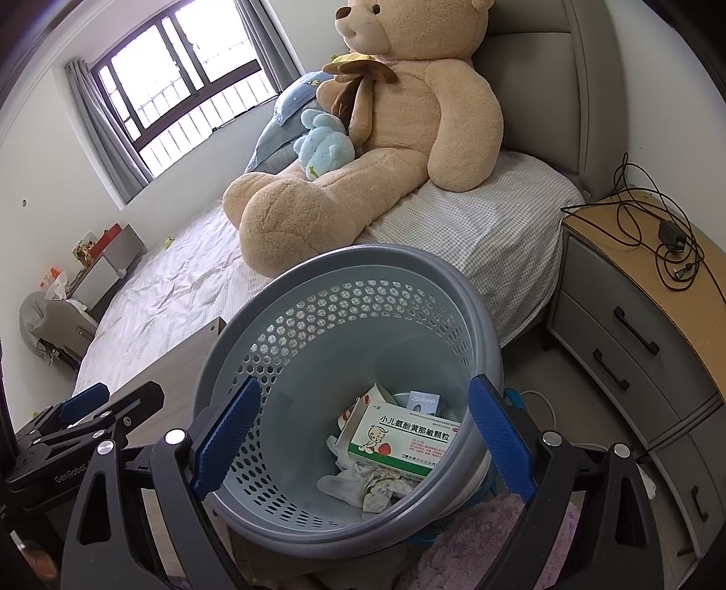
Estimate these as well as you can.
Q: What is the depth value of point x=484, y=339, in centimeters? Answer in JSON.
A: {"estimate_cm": 15.1}
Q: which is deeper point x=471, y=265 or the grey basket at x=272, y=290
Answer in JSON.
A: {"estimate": "point x=471, y=265"}
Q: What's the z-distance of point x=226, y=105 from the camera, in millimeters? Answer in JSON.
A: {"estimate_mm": 1555}
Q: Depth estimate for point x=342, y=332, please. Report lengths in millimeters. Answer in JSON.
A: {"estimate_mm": 342}
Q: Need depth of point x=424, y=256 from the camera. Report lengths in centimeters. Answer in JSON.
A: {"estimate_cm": 21.8}
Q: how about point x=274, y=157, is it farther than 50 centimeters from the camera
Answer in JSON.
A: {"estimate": true}
